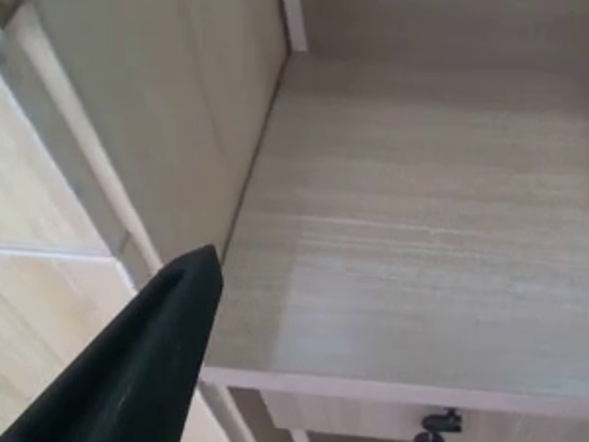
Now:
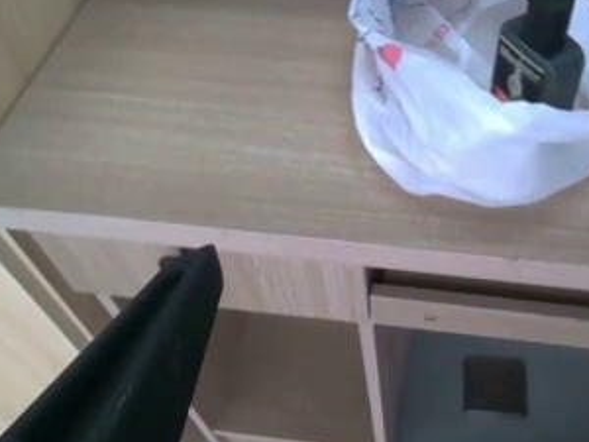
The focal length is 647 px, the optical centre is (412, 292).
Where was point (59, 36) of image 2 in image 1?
[260, 142]
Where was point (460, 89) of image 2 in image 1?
out of view
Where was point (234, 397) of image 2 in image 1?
out of view
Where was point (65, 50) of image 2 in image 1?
[271, 160]
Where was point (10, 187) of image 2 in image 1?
[256, 345]
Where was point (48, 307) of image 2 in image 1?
out of view
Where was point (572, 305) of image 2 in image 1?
out of view
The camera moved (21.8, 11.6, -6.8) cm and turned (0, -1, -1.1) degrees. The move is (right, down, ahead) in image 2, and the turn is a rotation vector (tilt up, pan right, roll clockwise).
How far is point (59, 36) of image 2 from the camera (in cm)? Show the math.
Same point in image 1: (260, 142)
Lens distortion: too large to triangulate
Depth ≈ 59.7 cm
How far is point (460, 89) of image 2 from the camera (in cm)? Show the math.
Same point in image 1: out of view, so can't triangulate
Depth ≈ 43.6 cm
